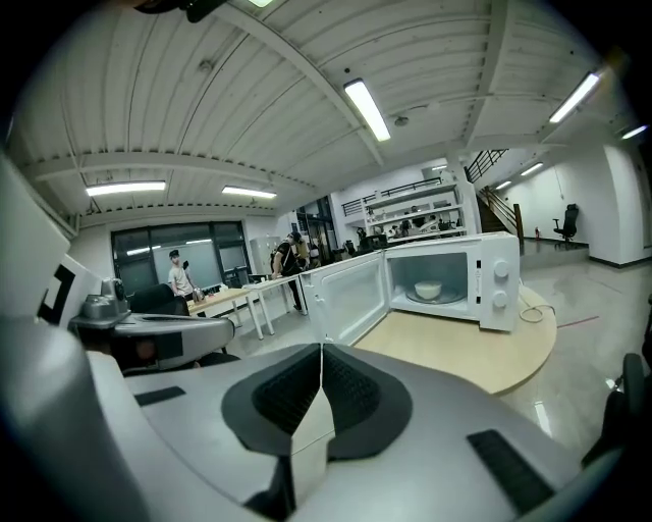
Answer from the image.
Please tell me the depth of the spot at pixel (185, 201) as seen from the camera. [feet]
8.9 ft
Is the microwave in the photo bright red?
No, it's white.
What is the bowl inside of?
The open microwave.
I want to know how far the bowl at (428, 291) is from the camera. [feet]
1.6 ft
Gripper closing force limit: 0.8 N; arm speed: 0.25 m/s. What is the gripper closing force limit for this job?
The gripper closing force limit is 0.8 N.
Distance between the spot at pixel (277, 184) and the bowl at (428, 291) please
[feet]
11.3 ft
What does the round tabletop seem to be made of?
Light-coloured wood.
